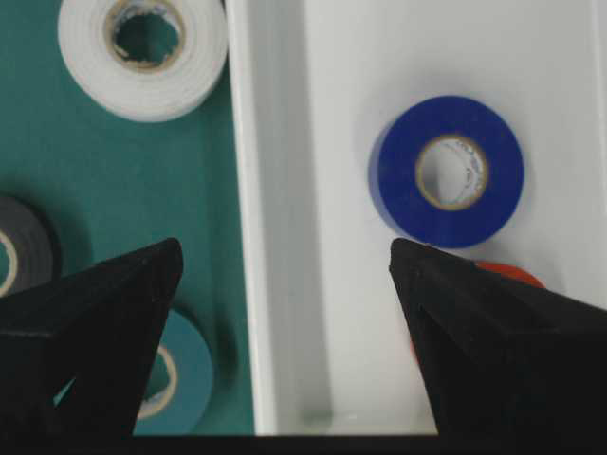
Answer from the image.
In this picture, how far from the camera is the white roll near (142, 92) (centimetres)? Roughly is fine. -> 28 cm
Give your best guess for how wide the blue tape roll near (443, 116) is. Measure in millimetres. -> 74 mm
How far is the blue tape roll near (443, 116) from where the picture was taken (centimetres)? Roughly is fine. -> 30 cm
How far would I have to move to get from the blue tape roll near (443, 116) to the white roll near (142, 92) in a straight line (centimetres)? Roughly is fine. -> 14 cm
